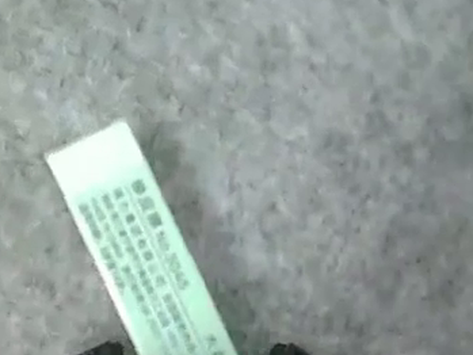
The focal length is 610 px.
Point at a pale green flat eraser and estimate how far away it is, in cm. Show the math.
Position in the image: (155, 291)
Opposite edges: (117, 310), (198, 272)
Span in pixels = √((198 - 117)² + (310 - 272)²) = 89 px
True span ≈ 1.7 cm
Depth = focal length · true span / span in pixels = 610 · 1.7 / 89 = 11.7 cm
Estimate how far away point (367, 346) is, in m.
0.125
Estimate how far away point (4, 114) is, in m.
0.118
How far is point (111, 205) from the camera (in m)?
0.115
